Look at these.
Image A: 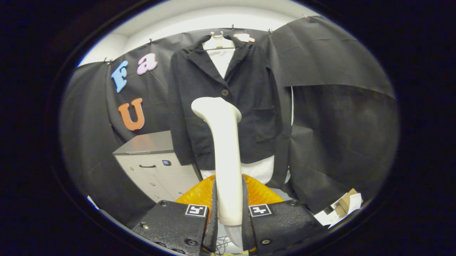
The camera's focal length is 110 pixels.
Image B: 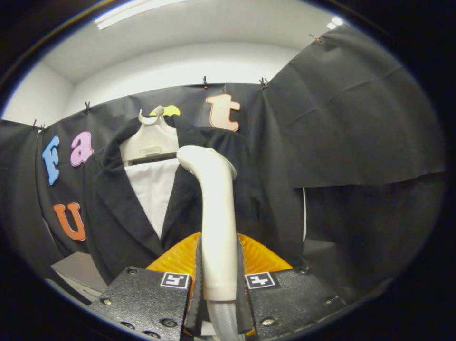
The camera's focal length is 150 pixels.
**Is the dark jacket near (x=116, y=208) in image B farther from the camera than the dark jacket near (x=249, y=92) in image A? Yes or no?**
no

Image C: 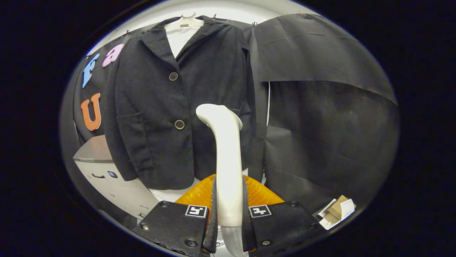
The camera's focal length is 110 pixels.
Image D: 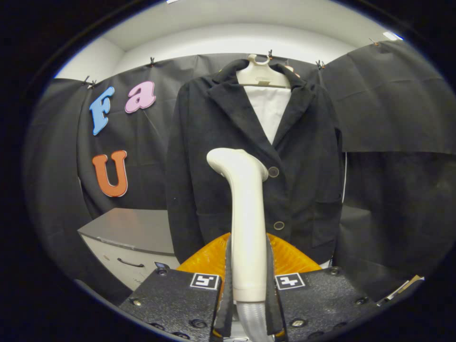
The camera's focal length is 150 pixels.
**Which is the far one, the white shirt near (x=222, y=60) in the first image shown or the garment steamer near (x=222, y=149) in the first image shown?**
the white shirt

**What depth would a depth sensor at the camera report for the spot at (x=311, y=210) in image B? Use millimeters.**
741 millimeters

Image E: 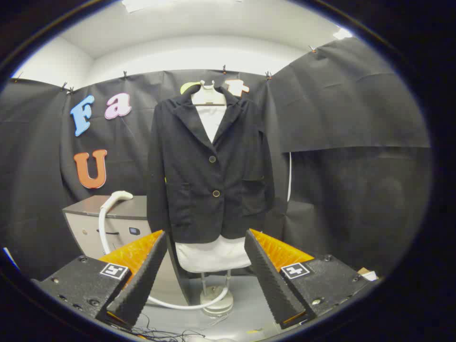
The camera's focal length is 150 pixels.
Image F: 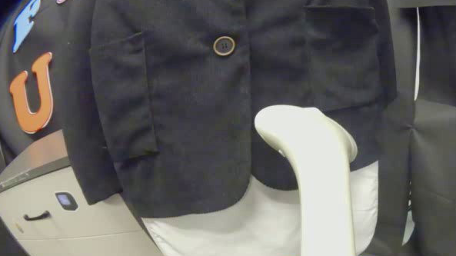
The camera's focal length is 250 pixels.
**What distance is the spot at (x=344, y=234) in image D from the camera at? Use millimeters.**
701 millimeters

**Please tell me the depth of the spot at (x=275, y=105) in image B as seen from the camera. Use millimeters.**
826 millimeters

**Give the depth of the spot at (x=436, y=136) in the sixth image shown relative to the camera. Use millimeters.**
622 millimeters

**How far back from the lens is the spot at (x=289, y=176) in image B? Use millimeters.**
794 millimeters

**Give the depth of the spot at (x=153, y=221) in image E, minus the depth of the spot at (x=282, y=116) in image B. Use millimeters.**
-329 millimeters

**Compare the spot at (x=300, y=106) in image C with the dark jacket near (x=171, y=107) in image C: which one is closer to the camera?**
the dark jacket near (x=171, y=107) in image C

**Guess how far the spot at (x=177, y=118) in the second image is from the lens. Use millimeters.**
293 millimeters

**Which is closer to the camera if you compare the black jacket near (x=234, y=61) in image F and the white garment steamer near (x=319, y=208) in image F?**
the white garment steamer

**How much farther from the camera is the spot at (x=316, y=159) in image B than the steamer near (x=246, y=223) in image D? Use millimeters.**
468 millimeters

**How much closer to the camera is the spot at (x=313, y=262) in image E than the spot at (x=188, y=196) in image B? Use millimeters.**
162 millimeters

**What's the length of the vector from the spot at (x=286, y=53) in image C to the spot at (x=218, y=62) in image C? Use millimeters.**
566 millimeters

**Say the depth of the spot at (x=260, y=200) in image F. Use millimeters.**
302 millimeters

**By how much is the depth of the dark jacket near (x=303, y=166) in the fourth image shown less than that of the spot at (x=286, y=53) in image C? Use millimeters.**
197 millimeters

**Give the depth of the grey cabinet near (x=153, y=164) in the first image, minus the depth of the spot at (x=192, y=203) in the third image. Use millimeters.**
376 millimeters

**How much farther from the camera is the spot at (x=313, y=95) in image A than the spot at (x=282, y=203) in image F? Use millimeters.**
359 millimeters

